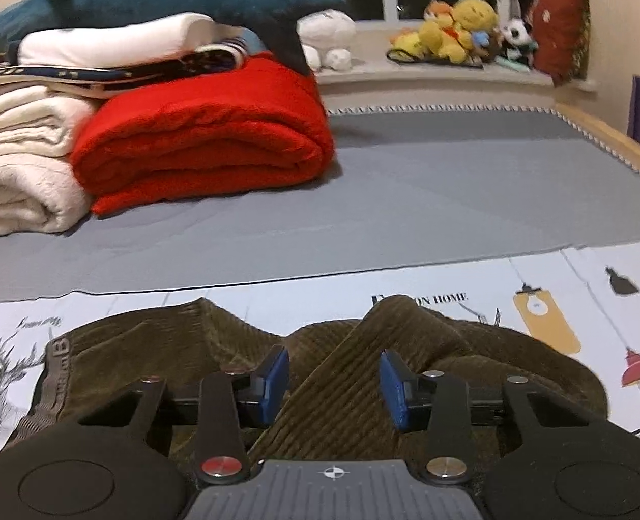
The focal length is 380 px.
how far is the spot at pixel [267, 248] from the spot at pixel [536, 6] in real life
Answer in a sentence.
=> Taking depth into account, the spot at pixel [536, 6] and the spot at pixel [267, 248] are 1.407 m apart.
The spot at pixel [629, 54] or the spot at pixel [129, 256]: which one is farther away from the camera? Answer in a sentence.
=> Measured from the camera, the farther of the spot at pixel [629, 54] and the spot at pixel [129, 256] is the spot at pixel [629, 54].
Does the spot at pixel [378, 42] lie beyond 3 m of the camera? Return a boolean.
=> false
When you look at this picture and think about how far things are from the camera, which would you say is nearer, the spot at pixel [343, 74] or the spot at pixel [51, 265]? Answer in a sentence.
=> Weighing the spot at pixel [343, 74] against the spot at pixel [51, 265] for camera distance, the nearer is the spot at pixel [51, 265].
distance from camera to the spot at pixel [267, 248]? Answer in a sentence.
=> Along the camera's viewing axis, the spot at pixel [267, 248] is 0.560 m out.
Check: the spot at pixel [536, 6] nearer than 0.6 m to camera? Return a boolean.
=> false
